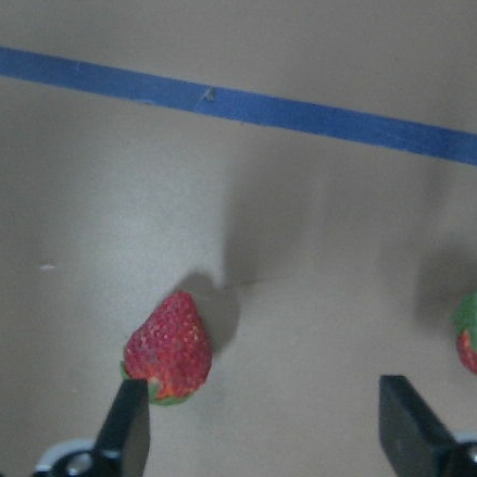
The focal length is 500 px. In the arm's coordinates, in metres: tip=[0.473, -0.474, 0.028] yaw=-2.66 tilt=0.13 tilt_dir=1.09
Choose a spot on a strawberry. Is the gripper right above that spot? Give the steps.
Strawberry: at (168, 352)
Going straight down, the gripper lands at: (266, 356)
Error right in the picture ≈ -0.031 m
Error up in the picture ≈ 0.012 m
Picture right, in the arm's axes = (cos(yaw), sin(yaw)) = (cos(-2.66), sin(-2.66)) = (-0.886, -0.463)
Picture up, in the arm's axes = (-sin(yaw), cos(yaw)) = (0.463, -0.886)
Move = error right × picture right + error up × picture up = -0.031 × (-0.886, -0.463) + 0.012 × (0.463, -0.886) = (0.033, 0.004) m
New position = tip + move = (0.473, -0.474) + (0.033, 0.004) = (0.506, -0.470) m
Distance to move = √(0.033² + 0.004²) = 0.033 m
Lined up (within 0.02 m)? 0.033 ≥ 0.02, so no
